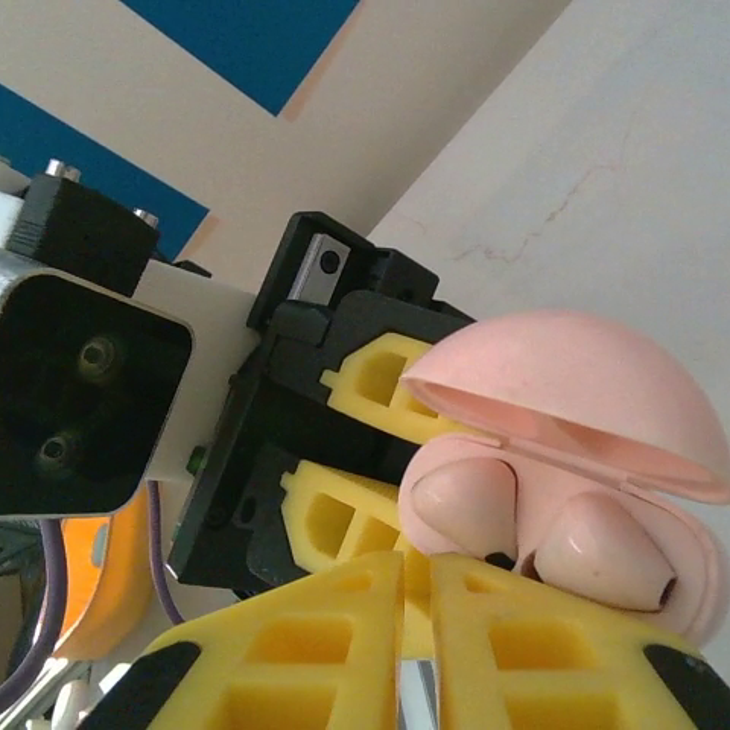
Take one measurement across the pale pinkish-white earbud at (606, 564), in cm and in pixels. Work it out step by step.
True size ≈ 1.2 cm
Edges: (593, 598), (627, 512)
Size in the image = √((627 - 593)² + (598 - 512)²) = 92 px
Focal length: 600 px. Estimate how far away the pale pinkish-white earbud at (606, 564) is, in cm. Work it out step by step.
Distance from the camera = focal length · true size / size in the image = 600 · 1.2 / 92 = 7.8 cm
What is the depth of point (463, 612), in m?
0.070
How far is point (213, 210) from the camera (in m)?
0.634
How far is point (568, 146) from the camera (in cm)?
44.2
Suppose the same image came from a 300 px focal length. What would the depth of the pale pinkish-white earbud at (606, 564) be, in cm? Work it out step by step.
Distance from the camera = focal length · true size / size in the image = 300 · 1.2 / 92 = 3.9 cm
